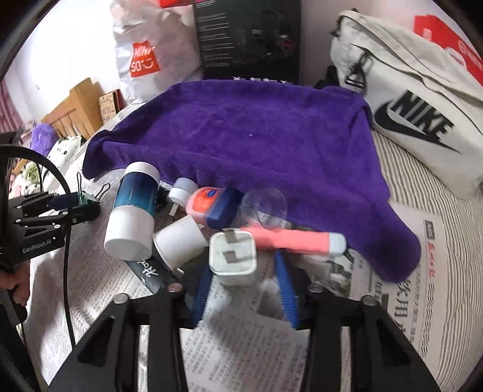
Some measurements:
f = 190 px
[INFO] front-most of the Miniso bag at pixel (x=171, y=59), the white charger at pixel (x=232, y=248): the white charger
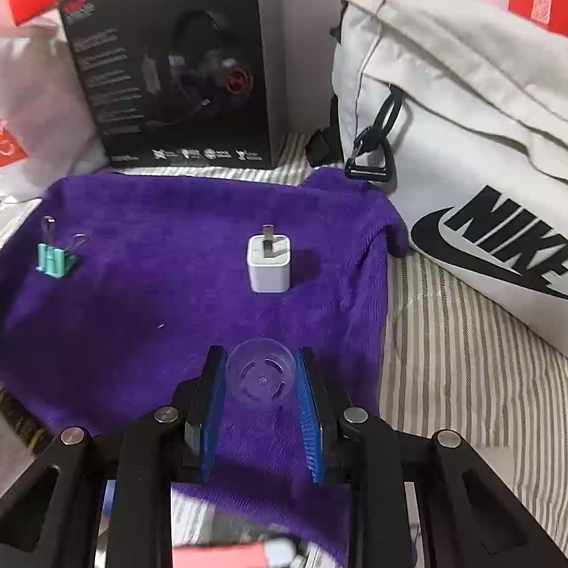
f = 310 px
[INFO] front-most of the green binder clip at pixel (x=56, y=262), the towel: the towel
